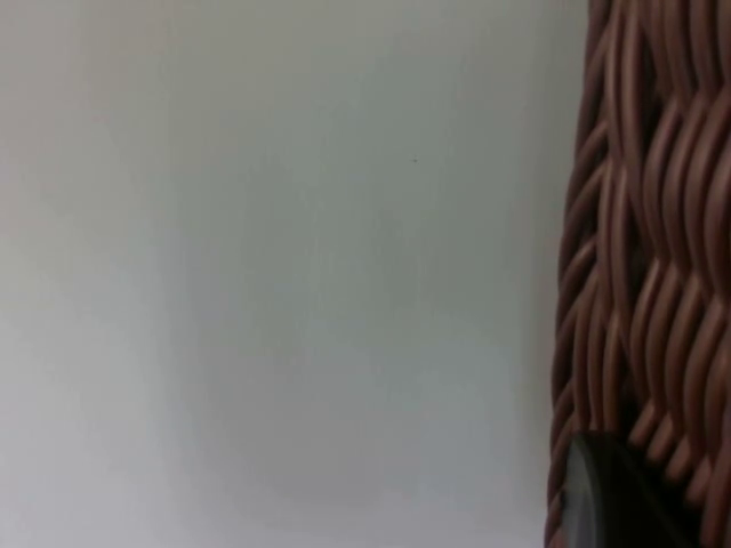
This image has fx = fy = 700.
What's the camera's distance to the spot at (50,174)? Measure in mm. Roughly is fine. 229 millimetres
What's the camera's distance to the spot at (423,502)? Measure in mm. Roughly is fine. 278 millimetres
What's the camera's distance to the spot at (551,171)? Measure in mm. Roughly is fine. 278 millimetres
